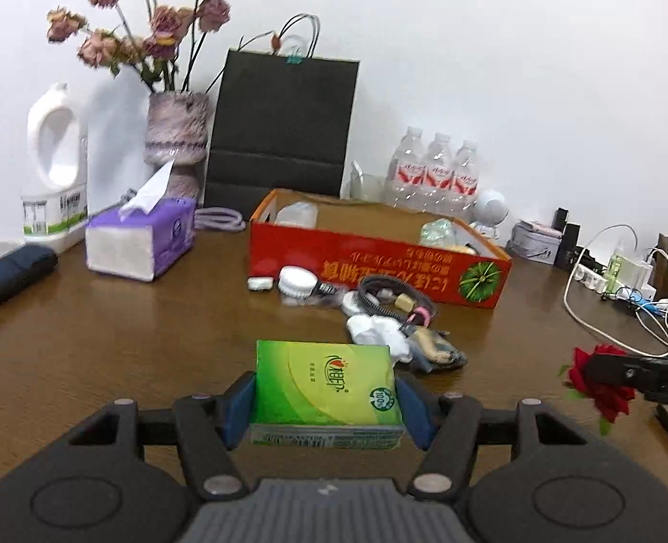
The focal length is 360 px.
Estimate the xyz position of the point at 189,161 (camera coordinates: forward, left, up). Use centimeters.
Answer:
(62.9, 27.6, 21.4)

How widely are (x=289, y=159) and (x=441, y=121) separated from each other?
0.350m

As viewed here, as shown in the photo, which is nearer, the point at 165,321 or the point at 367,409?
the point at 367,409

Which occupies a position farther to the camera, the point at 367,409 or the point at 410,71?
the point at 410,71

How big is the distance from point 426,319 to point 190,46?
69.1 cm

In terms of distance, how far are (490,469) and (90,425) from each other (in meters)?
0.231

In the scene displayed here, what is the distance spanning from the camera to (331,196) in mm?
611

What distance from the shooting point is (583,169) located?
74.7 centimetres

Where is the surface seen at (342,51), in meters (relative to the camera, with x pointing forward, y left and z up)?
(0.658, -0.018, 0.465)

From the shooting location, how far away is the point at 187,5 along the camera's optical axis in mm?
590

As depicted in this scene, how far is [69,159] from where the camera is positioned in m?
0.396

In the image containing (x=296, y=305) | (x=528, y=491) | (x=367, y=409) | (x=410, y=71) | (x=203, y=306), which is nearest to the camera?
(x=528, y=491)

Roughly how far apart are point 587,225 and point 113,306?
1.056 meters

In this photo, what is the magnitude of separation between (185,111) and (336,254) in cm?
43.8

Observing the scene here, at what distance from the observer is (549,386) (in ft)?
0.974

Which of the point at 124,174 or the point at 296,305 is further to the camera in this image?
the point at 124,174

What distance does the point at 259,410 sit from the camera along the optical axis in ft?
0.428

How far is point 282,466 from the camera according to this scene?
188 millimetres

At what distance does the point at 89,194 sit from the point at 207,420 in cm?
91.5

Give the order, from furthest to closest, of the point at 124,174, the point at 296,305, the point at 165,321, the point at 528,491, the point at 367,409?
the point at 124,174, the point at 296,305, the point at 165,321, the point at 367,409, the point at 528,491

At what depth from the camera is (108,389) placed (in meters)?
0.213

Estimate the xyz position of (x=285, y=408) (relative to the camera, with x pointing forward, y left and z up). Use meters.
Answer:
(0.132, 0.019, -0.053)

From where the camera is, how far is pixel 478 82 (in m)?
0.680
